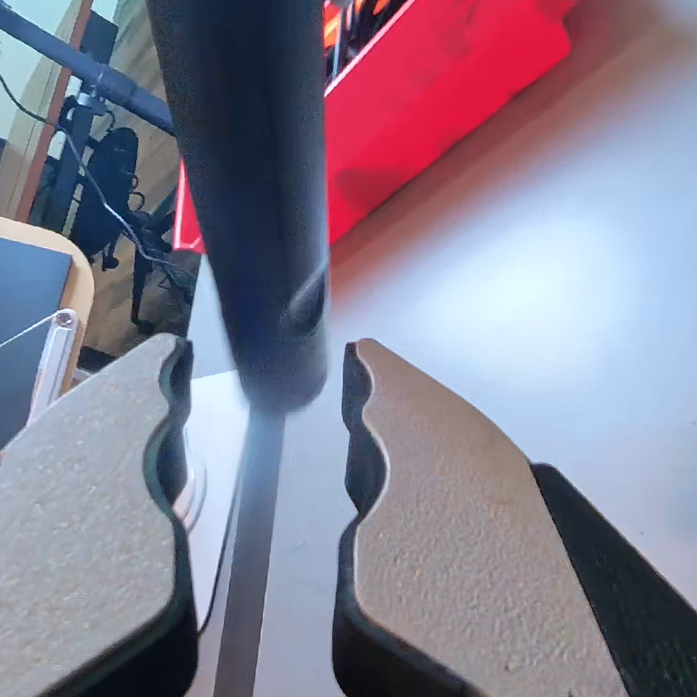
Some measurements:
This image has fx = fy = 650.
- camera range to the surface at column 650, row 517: 28 centimetres.
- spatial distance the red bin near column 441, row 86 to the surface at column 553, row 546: 37 centimetres.
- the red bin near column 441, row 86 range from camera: 41 centimetres.
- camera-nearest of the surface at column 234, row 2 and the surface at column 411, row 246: The surface at column 234, row 2.
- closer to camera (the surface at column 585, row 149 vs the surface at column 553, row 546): The surface at column 553, row 546.
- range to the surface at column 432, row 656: 7 centimetres.
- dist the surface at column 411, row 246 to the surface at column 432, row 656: 40 centimetres.
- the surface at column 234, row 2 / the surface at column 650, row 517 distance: 26 centimetres.
